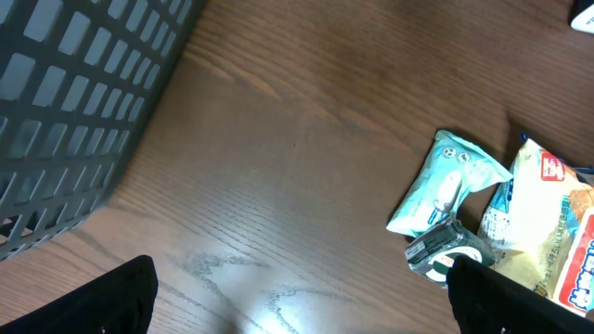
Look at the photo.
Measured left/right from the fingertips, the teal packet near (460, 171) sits 6.6 inches to the right.
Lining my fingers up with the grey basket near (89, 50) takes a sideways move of 5.5 inches to the left.
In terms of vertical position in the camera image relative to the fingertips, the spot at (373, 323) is further down.
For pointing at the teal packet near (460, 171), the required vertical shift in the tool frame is down.
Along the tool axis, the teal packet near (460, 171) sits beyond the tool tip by 8.1 inches.
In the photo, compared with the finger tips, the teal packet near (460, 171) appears higher.
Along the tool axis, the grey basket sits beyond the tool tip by 5.6 inches.
